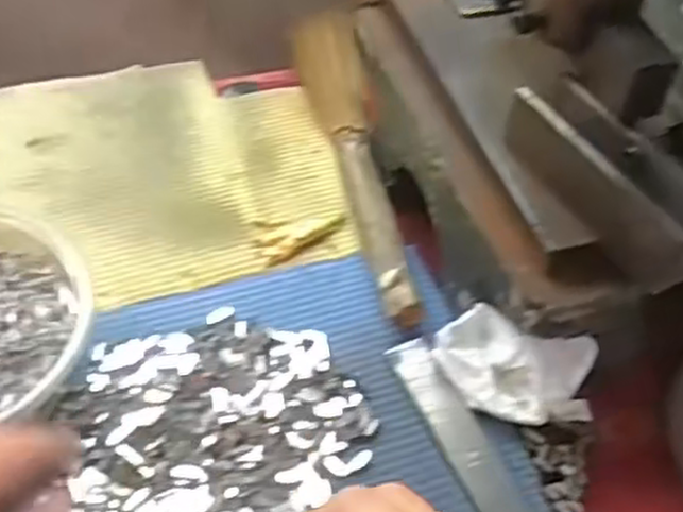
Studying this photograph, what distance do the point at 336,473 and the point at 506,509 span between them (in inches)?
2.62

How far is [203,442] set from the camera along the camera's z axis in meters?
0.322

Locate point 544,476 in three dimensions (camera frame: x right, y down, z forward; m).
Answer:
(0.081, 0.088, 0.330)

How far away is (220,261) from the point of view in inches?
15.53

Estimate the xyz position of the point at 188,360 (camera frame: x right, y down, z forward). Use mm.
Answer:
(-63, 43, 344)

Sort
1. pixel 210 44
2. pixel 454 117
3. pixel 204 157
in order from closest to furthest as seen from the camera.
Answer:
pixel 454 117
pixel 204 157
pixel 210 44

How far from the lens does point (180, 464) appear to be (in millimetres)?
317

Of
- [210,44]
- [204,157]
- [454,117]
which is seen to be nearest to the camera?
[454,117]

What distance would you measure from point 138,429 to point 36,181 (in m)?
0.164

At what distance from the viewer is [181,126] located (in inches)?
17.99

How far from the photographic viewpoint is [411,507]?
259 millimetres

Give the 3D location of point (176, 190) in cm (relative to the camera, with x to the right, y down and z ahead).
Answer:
(-8.3, -3.3, 42.2)

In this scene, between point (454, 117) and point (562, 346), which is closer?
point (562, 346)

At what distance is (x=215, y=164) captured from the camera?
17.29 inches

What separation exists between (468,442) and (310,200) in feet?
0.503

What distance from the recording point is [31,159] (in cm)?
43.4

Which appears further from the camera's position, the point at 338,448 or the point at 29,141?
the point at 29,141

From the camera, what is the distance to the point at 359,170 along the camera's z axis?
16.50 inches

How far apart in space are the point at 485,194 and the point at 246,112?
0.181 m

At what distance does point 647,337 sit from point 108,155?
0.282 meters

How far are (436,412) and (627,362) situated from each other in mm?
96

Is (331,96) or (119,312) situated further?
(331,96)

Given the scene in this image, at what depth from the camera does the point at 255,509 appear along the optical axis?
1.018ft
